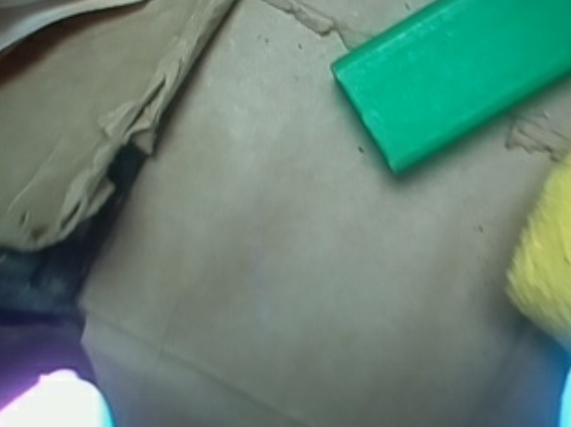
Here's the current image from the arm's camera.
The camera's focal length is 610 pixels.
Question: Not the pixel distance, the real one: how far is pixel (360, 299) from pixel (349, 223)? Give it in cm. Digits only.
Answer: 1.8

Question: How far off is pixel (349, 223) from whoever took this picture? Give it in cm. Digits only.
Answer: 14.9

Question: If I'm looking through this camera, how far away is pixel (544, 282)? Give it in cm. Digits only.
Answer: 11.6

Question: Depth of pixel (290, 299) from the viewer? Give it in cm. Digits only.
Answer: 15.1

Question: what depth is pixel (323, 227) at
Give it in cm. Digits only.
Answer: 15.0

Question: From where this photo was taken, how far away is pixel (459, 194)? Give it in cm. Digits only.
Answer: 14.6

